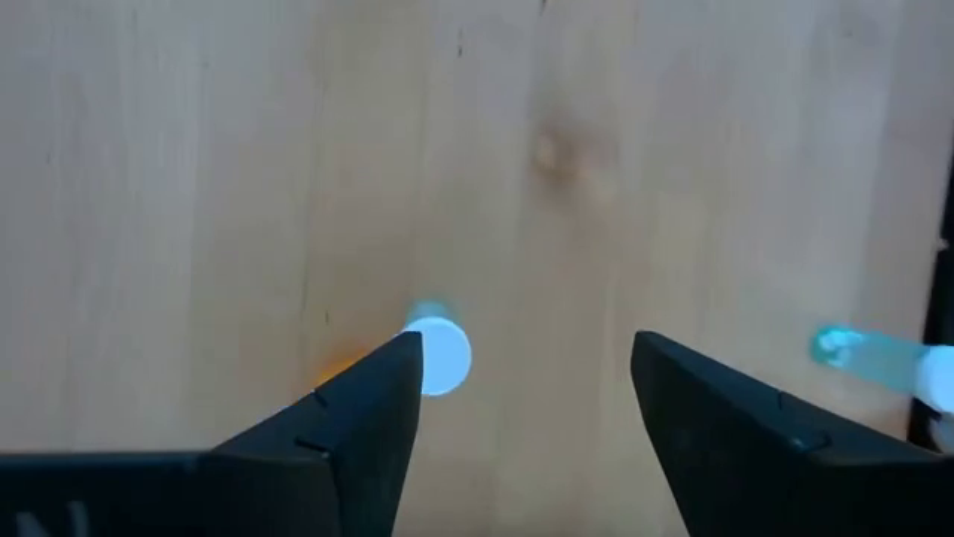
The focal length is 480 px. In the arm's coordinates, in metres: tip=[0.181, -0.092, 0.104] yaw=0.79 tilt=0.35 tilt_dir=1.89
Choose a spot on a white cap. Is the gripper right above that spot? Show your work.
White cap: pixel (444, 342)
Where the gripper would land: (462, 305)
Offset right in the image ≈ -0.013 m
Offset up in the image ≈ -0.006 m
Image right, in the arm's axes = (cos(yaw), sin(yaw)) = (cos(0.79), sin(0.79)) = (0.704, 0.710)
Image up, in the arm's axes = (-sin(yaw), cos(yaw)) = (-0.710, 0.704)
Move = offset right × image right + offset up × image up = -0.013 × (0.704, 0.710) + (-0.006) × (-0.710, 0.704) = (-0.005, -0.013) m
Target = tip + move = (0.181, -0.092) + (-0.005, -0.013) = (0.176, -0.105) m
Distance to move = √((-0.005)² + (-0.013)²) = 0.014 m
Lined up (within 0.02 m)? 0.014 < 0.02, so yes
